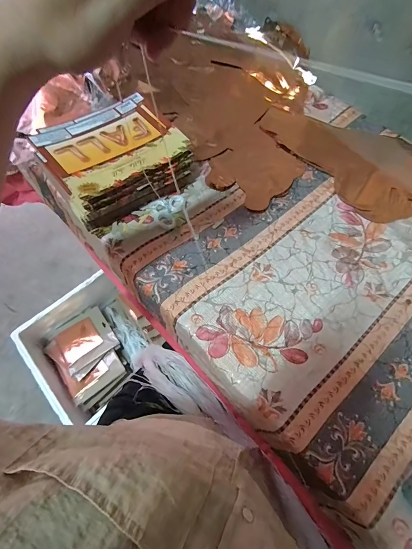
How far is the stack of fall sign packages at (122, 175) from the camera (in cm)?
51.3
